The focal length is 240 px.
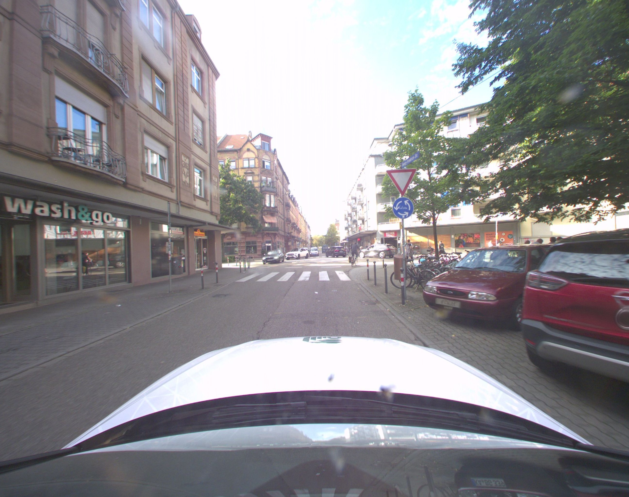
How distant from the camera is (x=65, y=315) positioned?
18.7ft

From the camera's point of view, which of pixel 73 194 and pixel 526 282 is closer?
pixel 526 282

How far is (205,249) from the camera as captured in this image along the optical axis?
17.3 m

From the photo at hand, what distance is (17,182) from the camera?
5.35m

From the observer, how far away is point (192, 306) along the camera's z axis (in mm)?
6333

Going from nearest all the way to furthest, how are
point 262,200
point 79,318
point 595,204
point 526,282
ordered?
point 526,282, point 79,318, point 595,204, point 262,200

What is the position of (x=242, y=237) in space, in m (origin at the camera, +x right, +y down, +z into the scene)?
(-13.08, -1.62, 40.25)

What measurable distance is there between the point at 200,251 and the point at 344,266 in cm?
1075

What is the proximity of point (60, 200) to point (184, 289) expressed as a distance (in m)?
4.38

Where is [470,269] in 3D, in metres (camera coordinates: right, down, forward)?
(3.13, 0.46, 4.86)

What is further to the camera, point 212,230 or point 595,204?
point 212,230

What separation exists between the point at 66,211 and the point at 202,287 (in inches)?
185

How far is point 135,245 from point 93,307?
4.46 m

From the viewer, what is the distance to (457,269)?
5.12m

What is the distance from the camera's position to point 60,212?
672cm

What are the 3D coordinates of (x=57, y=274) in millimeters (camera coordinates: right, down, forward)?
(-8122, 849, 7303)

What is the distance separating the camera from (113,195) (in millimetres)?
9191

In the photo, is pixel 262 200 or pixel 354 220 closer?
pixel 262 200

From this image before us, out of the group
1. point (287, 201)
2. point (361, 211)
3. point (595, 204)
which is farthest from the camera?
point (287, 201)

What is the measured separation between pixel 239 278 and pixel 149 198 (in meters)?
5.62

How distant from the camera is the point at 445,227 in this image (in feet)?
98.5

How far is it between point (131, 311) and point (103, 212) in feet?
16.1

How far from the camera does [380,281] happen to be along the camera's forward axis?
9748 millimetres
